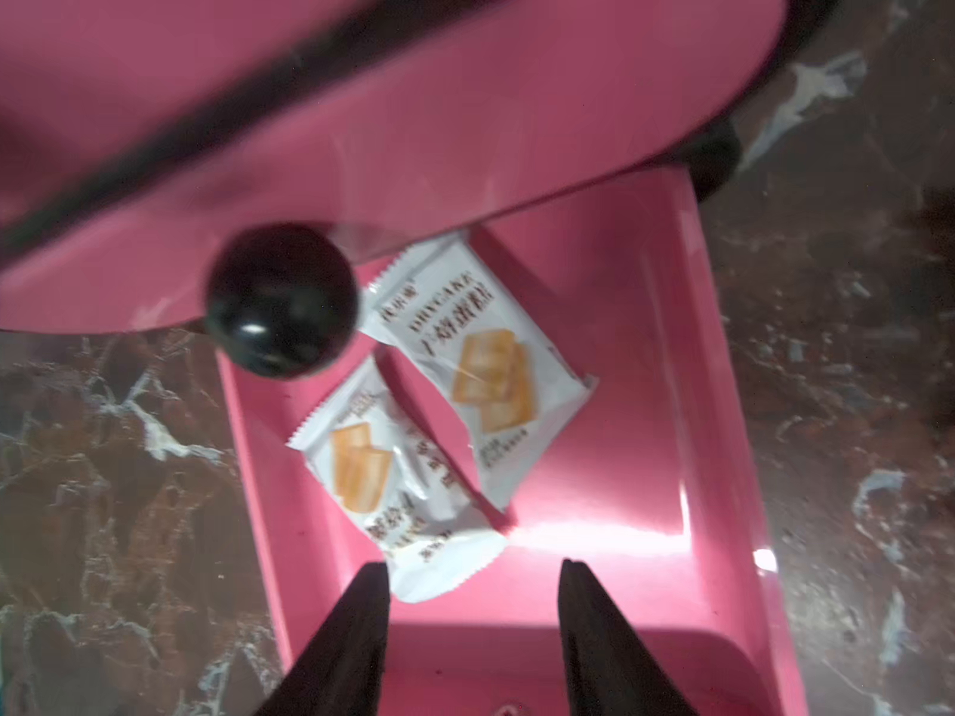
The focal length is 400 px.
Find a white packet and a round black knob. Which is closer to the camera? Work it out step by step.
White packet: at (383, 471), depth ≈ 15.2 cm
Round black knob: at (284, 284), depth ≈ 7.5 cm
Depths: 7.5 < 15.2
Closer to the camera: round black knob
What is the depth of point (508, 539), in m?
0.159
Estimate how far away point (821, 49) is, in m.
0.126
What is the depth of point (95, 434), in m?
0.272
